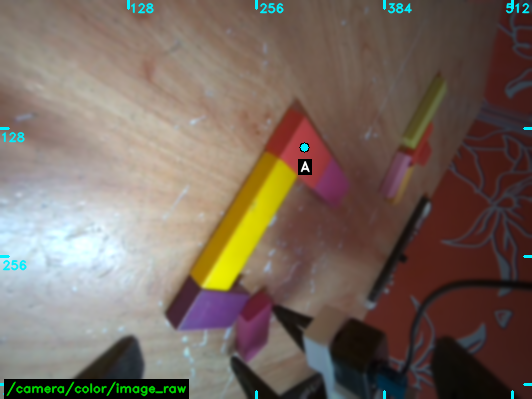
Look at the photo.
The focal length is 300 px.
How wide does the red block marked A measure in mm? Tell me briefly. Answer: Approximately 30 mm.
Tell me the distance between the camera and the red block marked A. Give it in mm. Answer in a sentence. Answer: The camera is 203 mm from the red block marked A.
